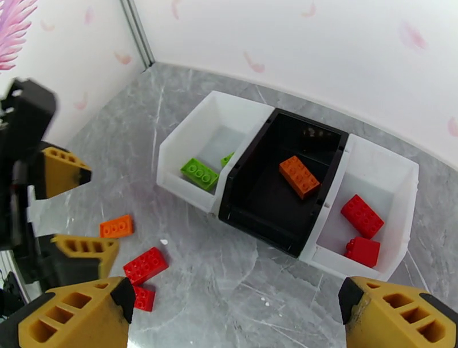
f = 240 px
- For the sentence 'the black container located at (260, 204) is ___ than the red lego located at (358, 213)', which word would give a wrong statement, bigger or smaller?
[a] bigger [b] smaller
- b
- Suppose the photo fades out column by column, beginning on the left. Is the red lego located at (358, 213) gone before the middle of the picture?
[a] yes [b] no
- b
